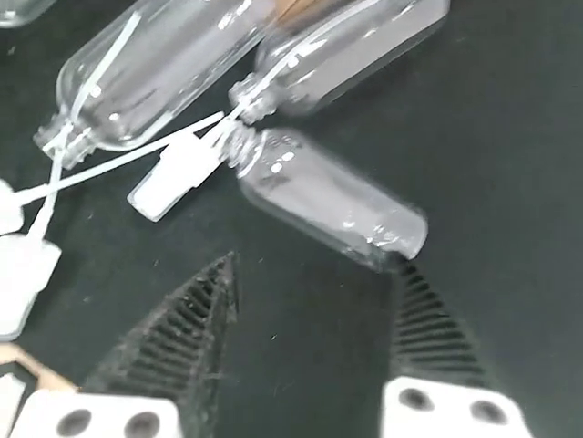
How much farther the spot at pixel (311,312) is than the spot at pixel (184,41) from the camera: 59 millimeters.
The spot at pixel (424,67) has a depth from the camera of 242 millimeters.
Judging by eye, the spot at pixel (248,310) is 220 millimeters from the camera.
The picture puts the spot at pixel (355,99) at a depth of 228 millimeters.
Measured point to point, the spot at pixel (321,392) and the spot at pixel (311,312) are 48 millimeters apart.
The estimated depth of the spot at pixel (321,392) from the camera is 240 millimeters.
